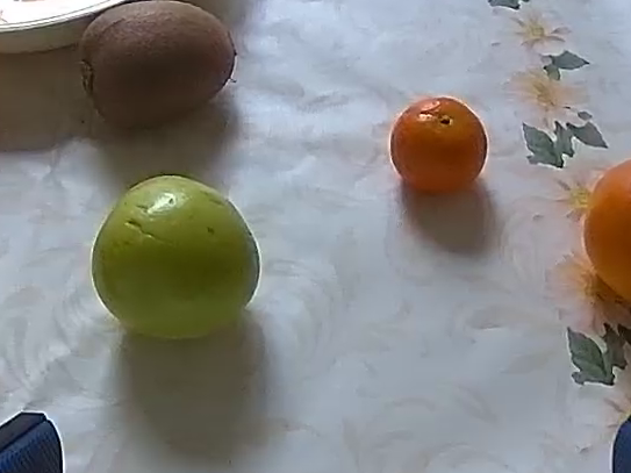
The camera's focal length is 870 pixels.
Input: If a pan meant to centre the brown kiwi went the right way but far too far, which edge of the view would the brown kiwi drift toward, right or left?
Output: right
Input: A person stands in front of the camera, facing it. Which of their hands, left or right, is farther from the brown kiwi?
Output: left
